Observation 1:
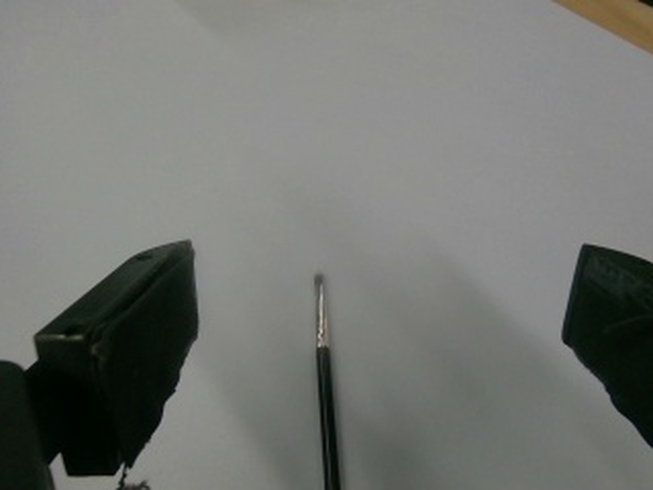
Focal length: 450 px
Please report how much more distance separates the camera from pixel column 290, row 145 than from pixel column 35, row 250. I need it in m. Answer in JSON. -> {"answer_m": 0.036}
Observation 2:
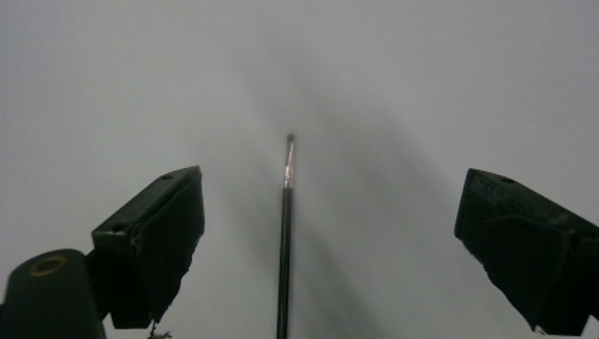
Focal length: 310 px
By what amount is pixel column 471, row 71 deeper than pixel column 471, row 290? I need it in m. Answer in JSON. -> {"answer_m": 0.042}
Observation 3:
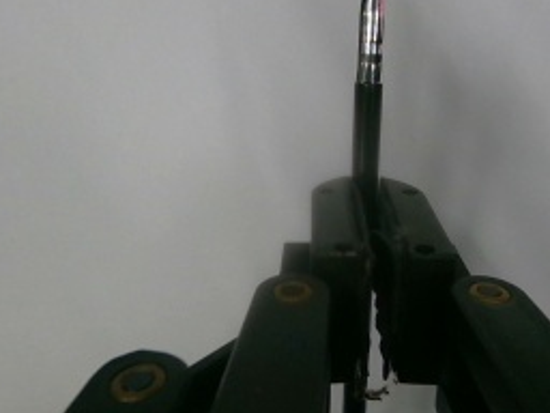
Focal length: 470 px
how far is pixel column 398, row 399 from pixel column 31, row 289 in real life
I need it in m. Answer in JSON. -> {"answer_m": 0.124}
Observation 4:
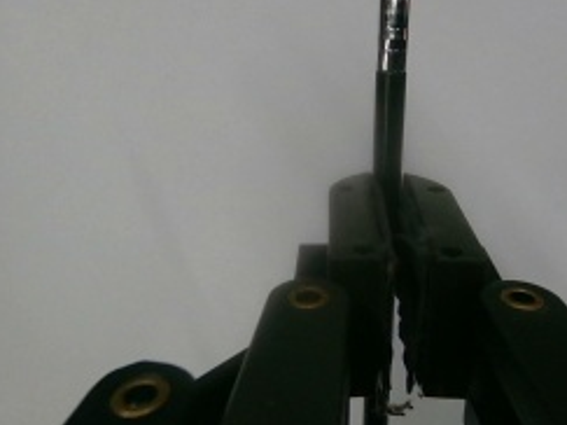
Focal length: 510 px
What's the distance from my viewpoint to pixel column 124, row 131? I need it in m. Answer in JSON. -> {"answer_m": 0.240}
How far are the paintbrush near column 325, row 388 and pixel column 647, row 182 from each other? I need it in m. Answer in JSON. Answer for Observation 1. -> {"answer_m": 0.212}
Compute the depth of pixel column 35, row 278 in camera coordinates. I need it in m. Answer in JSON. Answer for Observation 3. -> {"answer_m": 0.159}
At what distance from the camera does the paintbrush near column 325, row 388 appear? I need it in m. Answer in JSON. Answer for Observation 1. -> {"answer_m": 0.183}
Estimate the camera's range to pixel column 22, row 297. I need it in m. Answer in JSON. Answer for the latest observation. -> {"answer_m": 0.213}
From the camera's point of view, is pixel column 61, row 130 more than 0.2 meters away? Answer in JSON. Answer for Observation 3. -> {"answer": false}
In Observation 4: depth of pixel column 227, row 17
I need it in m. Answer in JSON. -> {"answer_m": 0.265}
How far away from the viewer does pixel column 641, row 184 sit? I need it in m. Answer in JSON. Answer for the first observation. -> {"answer_m": 0.241}
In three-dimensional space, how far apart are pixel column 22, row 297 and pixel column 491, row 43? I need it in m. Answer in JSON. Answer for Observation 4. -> {"answer_m": 0.248}
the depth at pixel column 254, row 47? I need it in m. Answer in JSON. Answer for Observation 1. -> {"answer_m": 0.300}
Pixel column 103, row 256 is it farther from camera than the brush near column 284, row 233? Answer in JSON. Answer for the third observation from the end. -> {"answer": false}
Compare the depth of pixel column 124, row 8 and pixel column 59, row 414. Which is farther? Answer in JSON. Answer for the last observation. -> {"answer": "pixel column 124, row 8"}
